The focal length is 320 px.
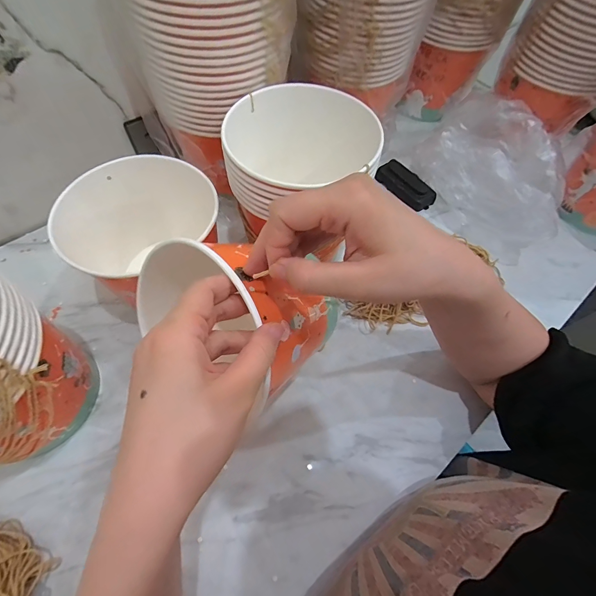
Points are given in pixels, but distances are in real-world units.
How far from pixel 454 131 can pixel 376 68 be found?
0.548ft

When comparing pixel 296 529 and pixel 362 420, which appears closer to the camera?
pixel 296 529

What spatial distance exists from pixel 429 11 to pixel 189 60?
340 millimetres

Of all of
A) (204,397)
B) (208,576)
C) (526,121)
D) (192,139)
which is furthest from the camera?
(526,121)

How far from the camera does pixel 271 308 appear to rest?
9.27 inches

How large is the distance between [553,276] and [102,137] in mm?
687

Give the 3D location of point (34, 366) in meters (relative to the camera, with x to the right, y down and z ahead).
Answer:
(-0.208, 0.054, 0.246)

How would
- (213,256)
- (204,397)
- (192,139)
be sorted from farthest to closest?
(192,139) > (213,256) > (204,397)

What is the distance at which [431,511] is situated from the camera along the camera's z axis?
0.267 meters

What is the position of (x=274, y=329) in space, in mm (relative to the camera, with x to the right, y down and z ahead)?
(-16, 21, 210)

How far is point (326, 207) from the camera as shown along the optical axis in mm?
174

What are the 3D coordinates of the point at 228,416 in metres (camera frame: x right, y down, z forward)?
(-0.035, 0.060, 0.158)

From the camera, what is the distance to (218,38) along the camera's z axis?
31.2cm

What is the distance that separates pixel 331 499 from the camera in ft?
1.087

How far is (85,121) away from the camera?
0.420m

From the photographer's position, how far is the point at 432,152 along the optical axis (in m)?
0.495

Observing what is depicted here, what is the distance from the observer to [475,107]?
490 millimetres

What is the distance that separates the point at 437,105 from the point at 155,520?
75.1 cm

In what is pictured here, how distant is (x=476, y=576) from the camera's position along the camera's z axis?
0.689 ft

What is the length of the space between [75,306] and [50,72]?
0.278 meters

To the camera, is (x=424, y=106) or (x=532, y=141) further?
(x=424, y=106)

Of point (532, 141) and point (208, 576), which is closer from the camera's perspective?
point (208, 576)

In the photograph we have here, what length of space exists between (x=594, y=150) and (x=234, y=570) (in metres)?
0.705
